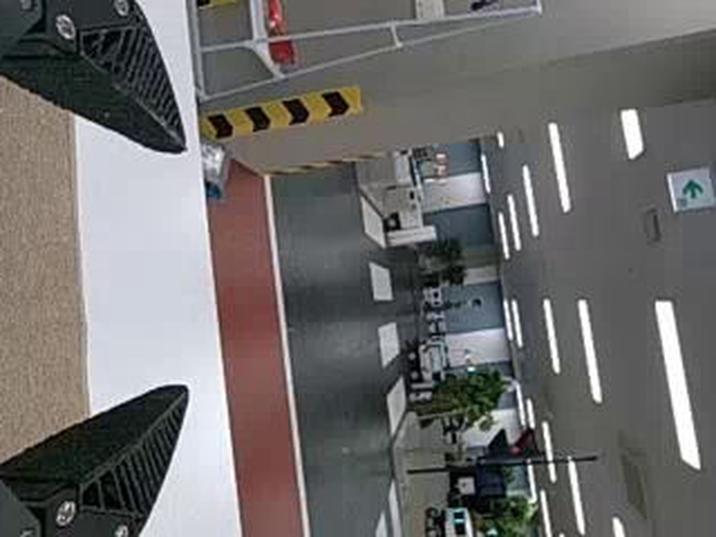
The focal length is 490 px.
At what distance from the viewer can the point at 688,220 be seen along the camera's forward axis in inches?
124.11

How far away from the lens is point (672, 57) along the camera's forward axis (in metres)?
2.07

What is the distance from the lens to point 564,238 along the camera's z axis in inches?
256.92

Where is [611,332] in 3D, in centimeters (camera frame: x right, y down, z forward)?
(273.3, 68.6, 510.1)

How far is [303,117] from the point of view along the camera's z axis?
2.26 metres

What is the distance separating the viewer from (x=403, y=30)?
215.3cm

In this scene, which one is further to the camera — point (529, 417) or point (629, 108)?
point (529, 417)

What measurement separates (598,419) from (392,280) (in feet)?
13.62

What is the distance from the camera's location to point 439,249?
33.795 ft

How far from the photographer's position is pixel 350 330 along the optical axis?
5.22 m

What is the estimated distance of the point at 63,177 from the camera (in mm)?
384

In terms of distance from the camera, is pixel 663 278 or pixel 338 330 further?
pixel 338 330

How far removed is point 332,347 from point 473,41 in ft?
10.00

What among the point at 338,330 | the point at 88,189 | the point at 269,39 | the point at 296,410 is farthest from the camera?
the point at 338,330

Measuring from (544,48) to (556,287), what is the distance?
6.04m

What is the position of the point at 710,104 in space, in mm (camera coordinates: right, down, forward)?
(2030, -947, 2690)

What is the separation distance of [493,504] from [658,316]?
7.81m

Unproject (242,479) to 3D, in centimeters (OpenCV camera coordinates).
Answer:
(-60.1, 110.9, 256.5)

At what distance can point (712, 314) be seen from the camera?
2.99 metres

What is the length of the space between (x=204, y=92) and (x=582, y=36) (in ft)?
5.55

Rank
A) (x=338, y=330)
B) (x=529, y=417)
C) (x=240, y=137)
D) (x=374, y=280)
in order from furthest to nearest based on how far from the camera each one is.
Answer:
1. (x=529, y=417)
2. (x=374, y=280)
3. (x=338, y=330)
4. (x=240, y=137)

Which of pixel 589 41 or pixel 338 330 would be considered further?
pixel 338 330

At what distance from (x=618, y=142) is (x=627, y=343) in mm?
1934
